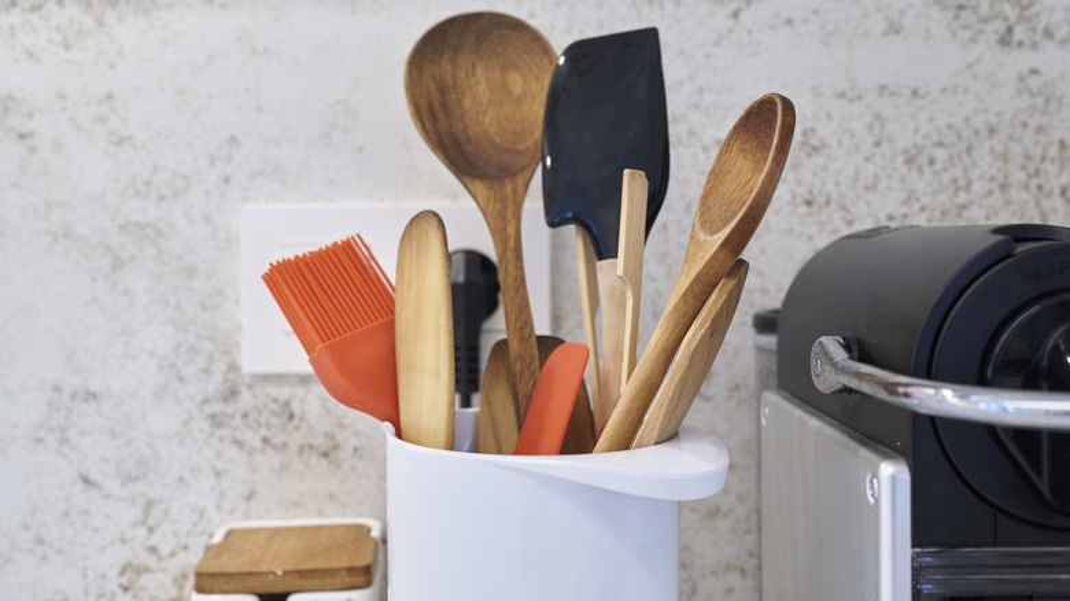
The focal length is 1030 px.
Q: In this image, is the wooden spatula at x=424, y=335 narrower than 2 inches?
A: yes
Q: What's the span of the white outlet plate at x=382, y=239 along its longest direction, in inches?
A: about 7 inches
Q: How wide should I open the fingers to get around the black silicone spatula at x=597, y=159, in inches?
A: about 2 inches
Q: How far away from the viewer does the white outlet plate at x=382, y=239 sit, in inches?
A: about 22 inches
Q: distance the white outlet plate at x=382, y=239 and the wooden spatula at x=424, y=335
[inches]
A: about 7 inches
Q: Would you say the orange silicone basting brush at x=343, y=323 is wider than 0.75 inches?
A: yes
